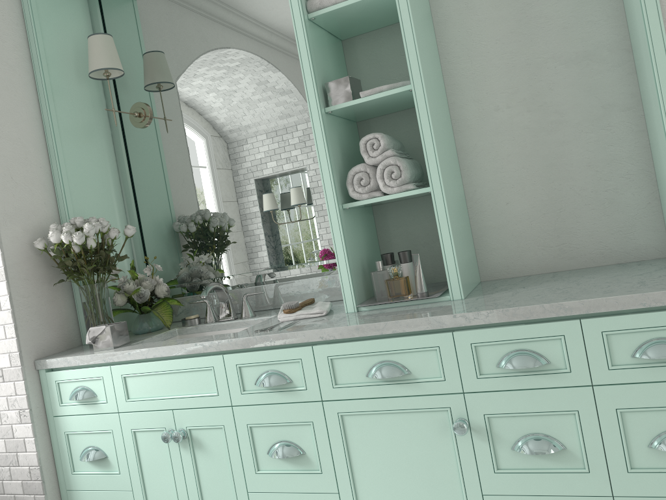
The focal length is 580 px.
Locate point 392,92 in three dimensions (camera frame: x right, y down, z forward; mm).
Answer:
(240, -538, 2322)

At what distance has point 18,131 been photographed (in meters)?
2.86

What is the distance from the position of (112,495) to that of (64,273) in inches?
40.8

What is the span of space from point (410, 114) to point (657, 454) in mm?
1668

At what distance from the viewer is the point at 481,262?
262 cm

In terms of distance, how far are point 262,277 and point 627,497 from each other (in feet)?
6.19

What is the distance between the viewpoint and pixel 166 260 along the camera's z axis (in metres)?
3.29

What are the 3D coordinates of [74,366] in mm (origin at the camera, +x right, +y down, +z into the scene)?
(-1209, 656, 2694)

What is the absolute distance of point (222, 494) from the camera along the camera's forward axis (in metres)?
2.38

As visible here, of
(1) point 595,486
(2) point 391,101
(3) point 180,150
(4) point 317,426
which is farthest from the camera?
(3) point 180,150

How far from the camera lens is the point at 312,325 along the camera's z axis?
2.25 metres

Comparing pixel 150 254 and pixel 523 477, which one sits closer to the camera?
pixel 523 477

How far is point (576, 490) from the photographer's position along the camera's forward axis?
1.84 metres

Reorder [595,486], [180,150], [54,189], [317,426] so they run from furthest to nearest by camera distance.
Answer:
[180,150] → [54,189] → [317,426] → [595,486]

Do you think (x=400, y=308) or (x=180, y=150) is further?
(x=180, y=150)

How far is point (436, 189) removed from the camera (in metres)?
2.24

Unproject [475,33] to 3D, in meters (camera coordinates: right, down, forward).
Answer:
(0.63, -0.86, 2.57)

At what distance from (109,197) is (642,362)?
2743 mm

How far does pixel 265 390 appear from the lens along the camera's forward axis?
226 cm

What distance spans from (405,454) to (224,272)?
58.7 inches

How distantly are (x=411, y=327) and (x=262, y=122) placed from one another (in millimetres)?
1479

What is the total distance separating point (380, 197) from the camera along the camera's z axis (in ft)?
7.78

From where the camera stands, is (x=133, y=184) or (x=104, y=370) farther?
(x=133, y=184)
